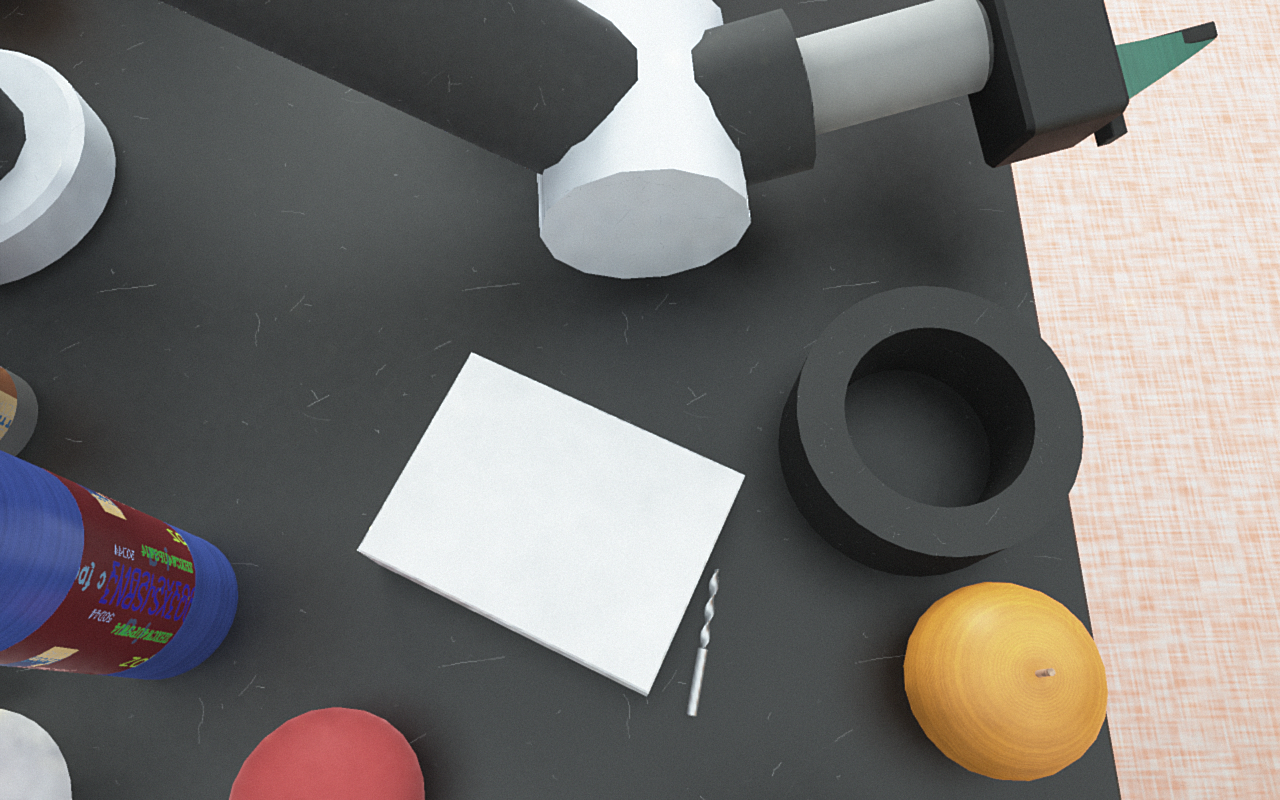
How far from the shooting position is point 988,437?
0.409 metres

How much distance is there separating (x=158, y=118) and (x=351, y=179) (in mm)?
108

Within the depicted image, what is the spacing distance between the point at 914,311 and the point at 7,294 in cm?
41.6

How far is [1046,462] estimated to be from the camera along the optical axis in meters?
0.357

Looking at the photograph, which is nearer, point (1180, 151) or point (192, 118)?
point (192, 118)

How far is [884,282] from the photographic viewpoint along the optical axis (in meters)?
0.436

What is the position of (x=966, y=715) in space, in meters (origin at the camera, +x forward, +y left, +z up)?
(0.317, -0.114, -0.110)

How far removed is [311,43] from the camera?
0.298 meters

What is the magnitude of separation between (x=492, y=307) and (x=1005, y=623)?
10.14 inches

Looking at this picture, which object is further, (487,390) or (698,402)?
(698,402)

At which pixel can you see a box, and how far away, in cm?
(555,521), 36.0 cm

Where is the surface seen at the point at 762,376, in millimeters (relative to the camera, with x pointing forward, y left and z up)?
(419, -56, 11)

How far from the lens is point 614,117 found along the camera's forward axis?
34.8 centimetres

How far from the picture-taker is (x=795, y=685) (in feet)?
1.225

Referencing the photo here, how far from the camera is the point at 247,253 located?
1.437ft

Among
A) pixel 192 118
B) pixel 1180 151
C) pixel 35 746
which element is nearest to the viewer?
pixel 35 746

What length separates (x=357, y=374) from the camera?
1.370 feet

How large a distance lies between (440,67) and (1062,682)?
301 mm
